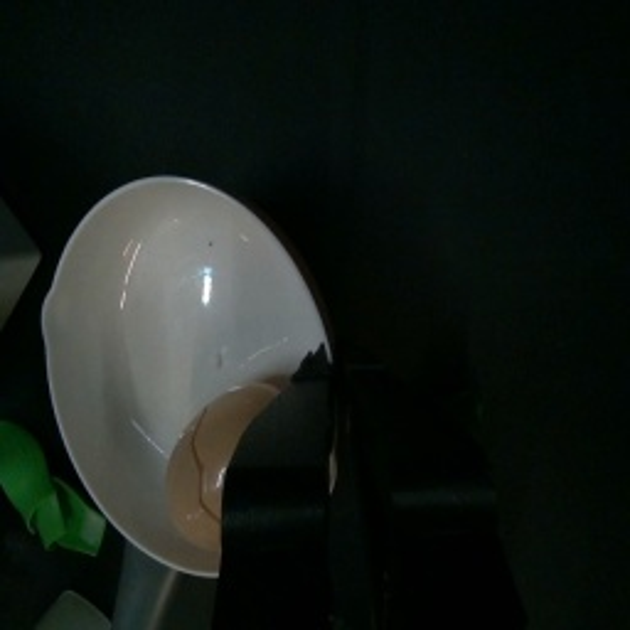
Question: Find the depth of the pan seen at <173, 385>. Give it in centimetres. Return JSON.
Answer: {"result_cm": 15.7}

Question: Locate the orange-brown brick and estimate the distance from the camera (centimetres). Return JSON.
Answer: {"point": null, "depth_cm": null}

Question: Distance of the point at <493, 252> from the lens (centimetres)? Return JSON.
Answer: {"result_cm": 14.5}

